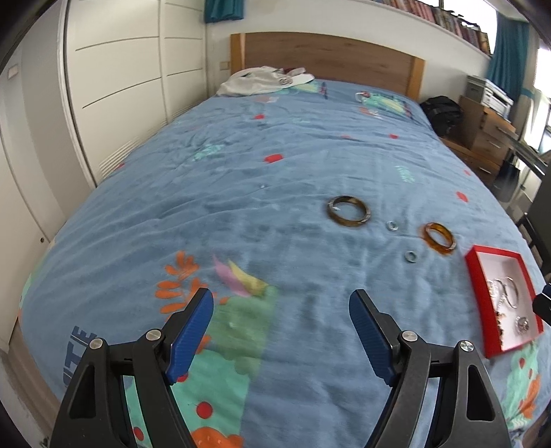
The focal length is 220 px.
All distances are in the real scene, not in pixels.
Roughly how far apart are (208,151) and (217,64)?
158.0 centimetres

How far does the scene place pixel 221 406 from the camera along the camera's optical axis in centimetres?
16.5

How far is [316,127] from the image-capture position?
27.46 inches

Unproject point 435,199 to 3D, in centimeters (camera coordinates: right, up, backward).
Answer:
(38.9, 6.5, -42.3)

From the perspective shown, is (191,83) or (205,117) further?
(191,83)

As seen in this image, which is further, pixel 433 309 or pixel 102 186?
pixel 102 186

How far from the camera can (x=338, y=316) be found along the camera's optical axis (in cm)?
24.1

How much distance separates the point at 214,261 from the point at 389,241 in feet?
0.905

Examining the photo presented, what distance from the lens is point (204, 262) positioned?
29.3 cm

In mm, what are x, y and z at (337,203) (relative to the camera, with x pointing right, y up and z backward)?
(114, 38, -386)

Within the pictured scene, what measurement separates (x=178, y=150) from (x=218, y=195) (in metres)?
0.297

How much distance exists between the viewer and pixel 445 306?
0.231 meters

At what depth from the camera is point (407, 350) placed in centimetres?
6.0

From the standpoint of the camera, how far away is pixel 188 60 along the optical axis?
47.76 inches

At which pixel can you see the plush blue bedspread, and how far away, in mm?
(241, 177), 440 mm

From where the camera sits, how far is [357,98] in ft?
3.607

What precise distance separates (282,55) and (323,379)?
1875mm

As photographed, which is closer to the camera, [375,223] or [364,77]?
[375,223]
